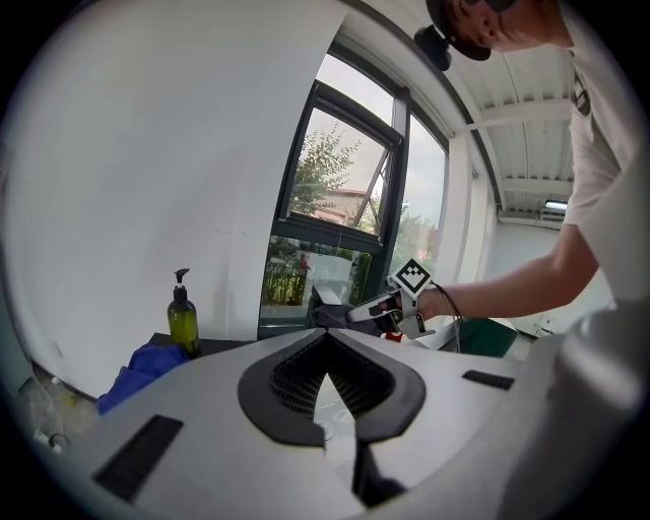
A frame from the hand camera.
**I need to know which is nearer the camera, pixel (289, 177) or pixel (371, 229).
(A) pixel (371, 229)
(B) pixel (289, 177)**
(B) pixel (289, 177)

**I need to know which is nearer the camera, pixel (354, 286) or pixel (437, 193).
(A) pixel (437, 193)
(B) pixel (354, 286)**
(B) pixel (354, 286)

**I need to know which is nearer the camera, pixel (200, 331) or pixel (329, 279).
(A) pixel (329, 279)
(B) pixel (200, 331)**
(B) pixel (200, 331)

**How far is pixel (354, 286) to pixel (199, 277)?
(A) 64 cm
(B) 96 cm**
(B) 96 cm

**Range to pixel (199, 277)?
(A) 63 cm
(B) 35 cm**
(B) 35 cm

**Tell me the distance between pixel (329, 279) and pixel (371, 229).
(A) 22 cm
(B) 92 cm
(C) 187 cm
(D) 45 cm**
(D) 45 cm

